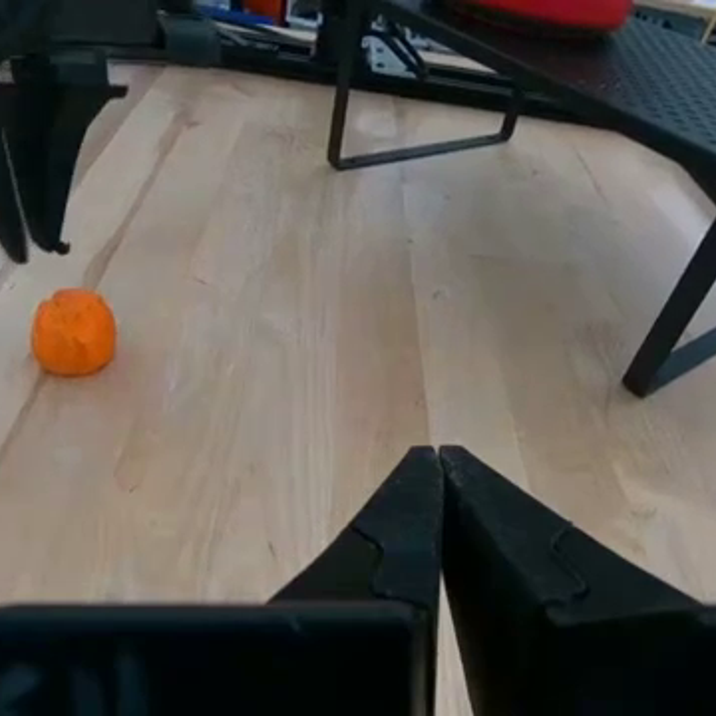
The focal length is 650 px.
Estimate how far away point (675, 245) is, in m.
0.522
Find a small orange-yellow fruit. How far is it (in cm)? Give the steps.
Pixel: (74, 327)
Opposite edges: (74, 289), (74, 374)
Apparent size = 374 - 289 = 85 px
Actual size ≈ 4.1 cm
Depth = focal length · actual size / apparent size = 650 · 4.1 / 85 = 31.4 cm
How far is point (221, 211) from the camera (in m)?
0.450
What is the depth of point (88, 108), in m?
0.258
